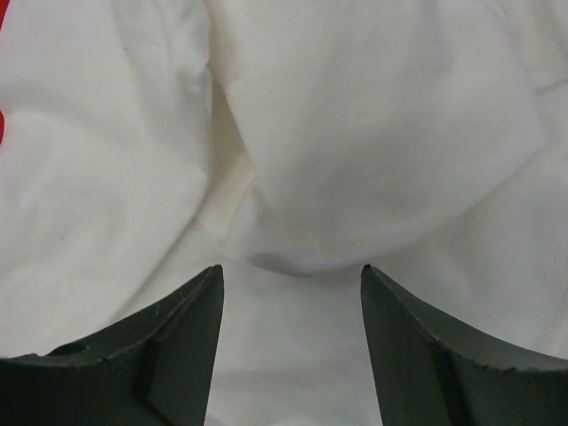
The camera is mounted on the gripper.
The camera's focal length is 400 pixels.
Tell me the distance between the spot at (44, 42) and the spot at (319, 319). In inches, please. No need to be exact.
8 in
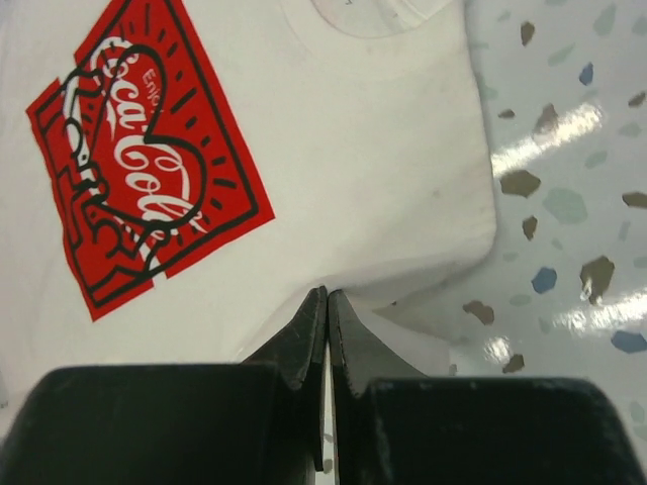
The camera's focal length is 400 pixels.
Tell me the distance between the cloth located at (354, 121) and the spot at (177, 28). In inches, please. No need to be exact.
7 in
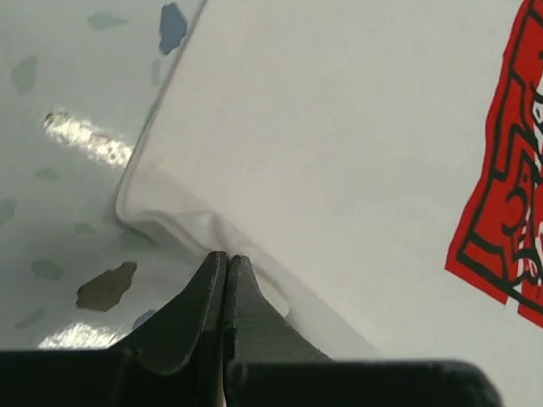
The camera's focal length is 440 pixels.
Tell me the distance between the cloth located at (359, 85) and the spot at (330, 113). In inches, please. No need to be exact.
1 in
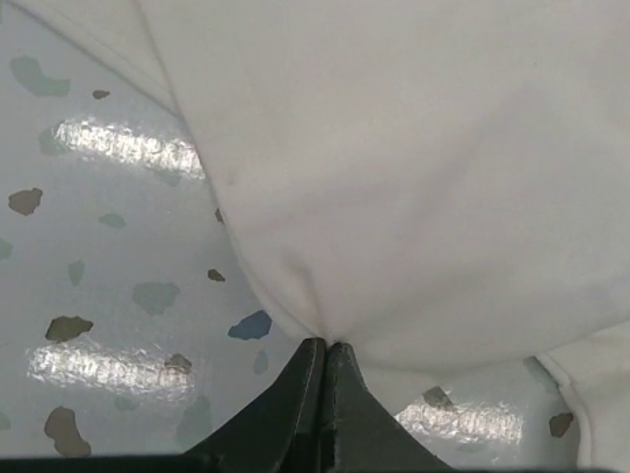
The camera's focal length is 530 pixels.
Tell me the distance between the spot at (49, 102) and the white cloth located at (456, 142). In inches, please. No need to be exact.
5 in
